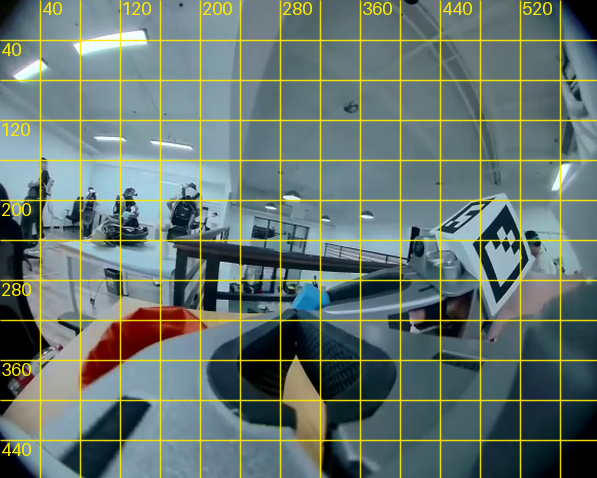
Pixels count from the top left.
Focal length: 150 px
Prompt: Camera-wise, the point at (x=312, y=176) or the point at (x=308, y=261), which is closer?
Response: The point at (x=308, y=261).

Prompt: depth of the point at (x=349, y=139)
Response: 3.0 m.

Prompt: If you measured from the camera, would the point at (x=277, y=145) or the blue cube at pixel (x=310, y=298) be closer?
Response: The blue cube at pixel (x=310, y=298).

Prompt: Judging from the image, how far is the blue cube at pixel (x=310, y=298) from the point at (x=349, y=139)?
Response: 3.8 m.

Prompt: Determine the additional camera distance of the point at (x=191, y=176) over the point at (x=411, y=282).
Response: 4.0 m.

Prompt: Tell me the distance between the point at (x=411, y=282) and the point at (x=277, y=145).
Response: 4.3 m.

